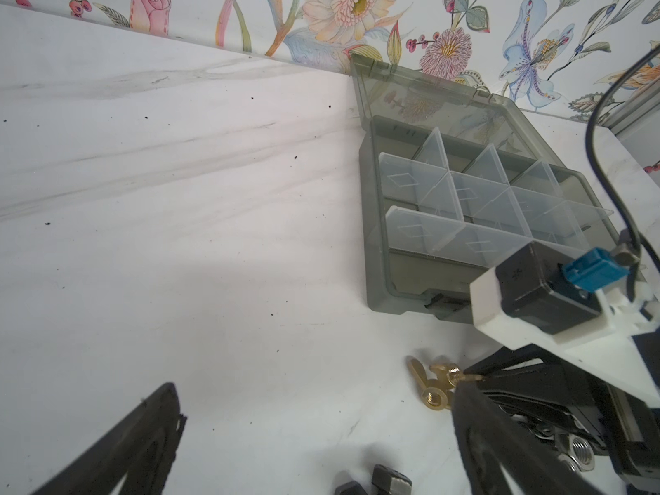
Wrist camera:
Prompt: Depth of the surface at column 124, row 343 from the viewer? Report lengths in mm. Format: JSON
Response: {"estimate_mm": 179}

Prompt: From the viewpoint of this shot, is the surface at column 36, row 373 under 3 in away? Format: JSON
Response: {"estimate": false}

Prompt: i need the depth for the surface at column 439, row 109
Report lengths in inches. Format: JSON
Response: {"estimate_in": 17.1}

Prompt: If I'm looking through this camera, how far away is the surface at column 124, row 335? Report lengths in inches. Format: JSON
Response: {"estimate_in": 7.1}

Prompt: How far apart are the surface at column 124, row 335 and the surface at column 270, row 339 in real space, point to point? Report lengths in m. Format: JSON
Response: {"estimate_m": 0.097}

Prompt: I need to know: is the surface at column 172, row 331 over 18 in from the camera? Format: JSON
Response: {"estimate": false}

